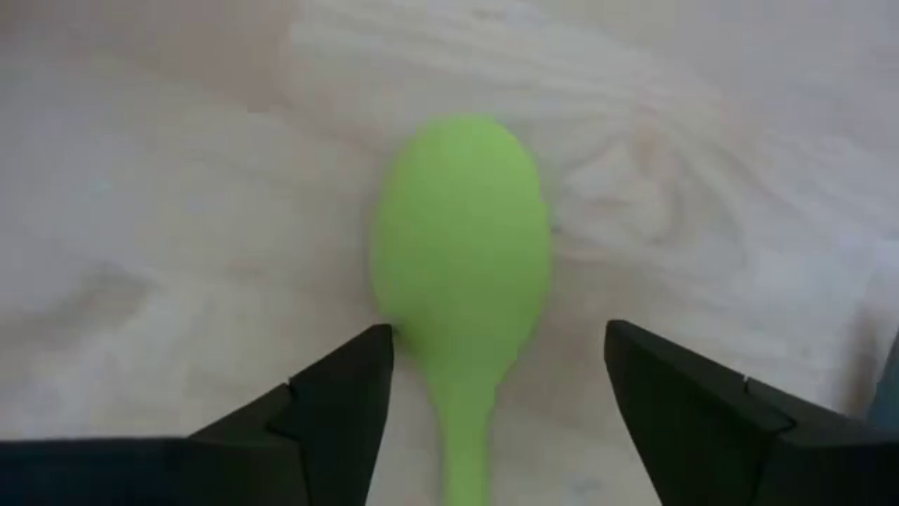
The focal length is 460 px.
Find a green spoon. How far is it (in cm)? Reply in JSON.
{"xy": [460, 238], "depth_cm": 11.5}
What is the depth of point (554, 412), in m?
0.121
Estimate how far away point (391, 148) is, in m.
0.115
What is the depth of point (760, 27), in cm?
11.1
